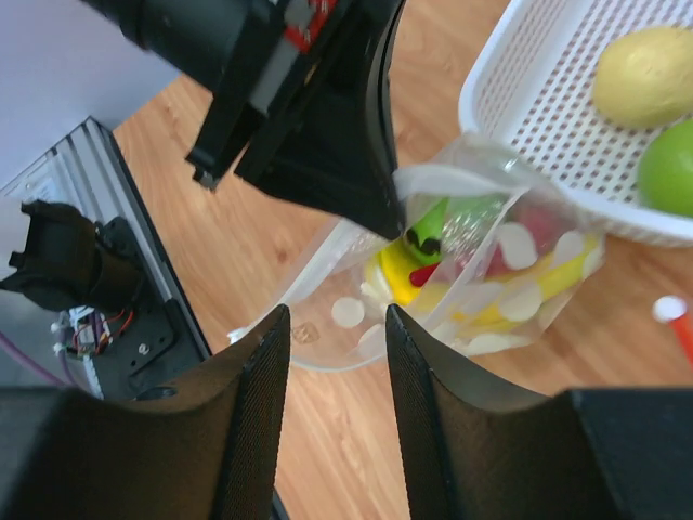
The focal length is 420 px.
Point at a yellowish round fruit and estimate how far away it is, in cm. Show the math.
Location: (643, 81)
Edges: (643, 29), (643, 127)
Size in the image = 127 − 29 = 98 px
Physical size ≈ 7.2 cm
Depth = focal length × physical size ÷ size in the image = 420 × 7.2 ÷ 98 = 30.9 cm
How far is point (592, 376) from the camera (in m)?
0.315
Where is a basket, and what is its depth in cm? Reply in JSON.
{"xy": [525, 94], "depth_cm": 40.1}
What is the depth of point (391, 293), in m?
0.265
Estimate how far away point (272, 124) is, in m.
0.151
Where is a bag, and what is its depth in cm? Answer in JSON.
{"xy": [494, 254], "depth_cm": 22.3}
